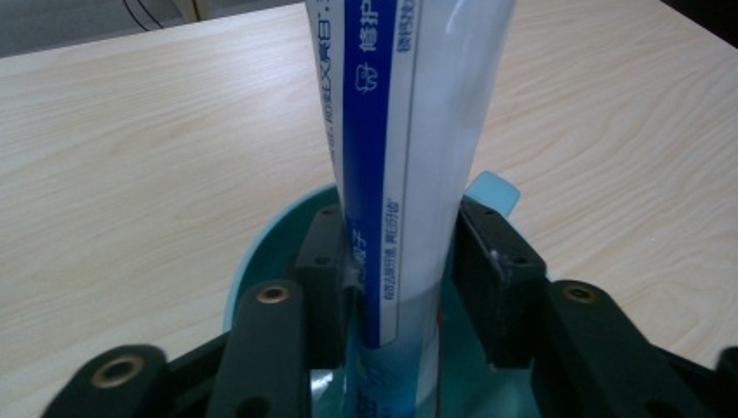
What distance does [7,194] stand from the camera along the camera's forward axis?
0.672 feet

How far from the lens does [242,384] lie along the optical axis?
5.2 centimetres

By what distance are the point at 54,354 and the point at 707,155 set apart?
440 millimetres

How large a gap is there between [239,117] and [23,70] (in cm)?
14.8

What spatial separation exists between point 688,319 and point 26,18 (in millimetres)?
1707

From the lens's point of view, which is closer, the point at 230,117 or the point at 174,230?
the point at 174,230

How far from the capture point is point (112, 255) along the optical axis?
0.20 metres

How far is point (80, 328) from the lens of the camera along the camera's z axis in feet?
0.57

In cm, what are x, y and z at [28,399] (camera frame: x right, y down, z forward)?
(-14.3, 8.0, 15.8)

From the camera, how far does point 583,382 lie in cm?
5.5

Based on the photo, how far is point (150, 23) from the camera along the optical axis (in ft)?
4.14

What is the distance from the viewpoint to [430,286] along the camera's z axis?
82mm

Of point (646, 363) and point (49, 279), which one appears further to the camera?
point (49, 279)

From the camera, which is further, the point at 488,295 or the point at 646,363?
the point at 488,295

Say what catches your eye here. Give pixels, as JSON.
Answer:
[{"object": "tube", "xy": [409, 131]}, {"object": "teal mug", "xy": [263, 262]}]

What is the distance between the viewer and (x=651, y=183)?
0.891ft

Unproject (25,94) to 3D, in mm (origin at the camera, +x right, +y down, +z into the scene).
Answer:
(-222, -74, 242)

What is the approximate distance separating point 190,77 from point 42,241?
14.1 centimetres
